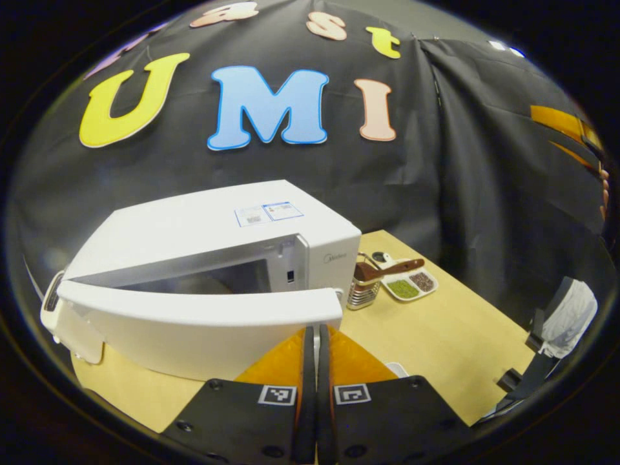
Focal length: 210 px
1. Tell me the distance from the viewpoint to the white microwave located at <206, 226>. I need it in cm.
25.4
2. Checking: how far is the metal holder located at <362, 294> from my camera right now (cm)?
42.6
3. Which one is farther, camera-wise: the white divided dish located at <409, 284> or the wooden table located at <451, 336>?
white divided dish
4. Pixel <353, 228> nearer to the lens than pixel <427, 115>?
Yes.
5. How far back from the lens is pixel <234, 117> (cm)?
46.0
6. I'd like the distance from the camera to pixel <202, 163>. I need it in cm.
47.5
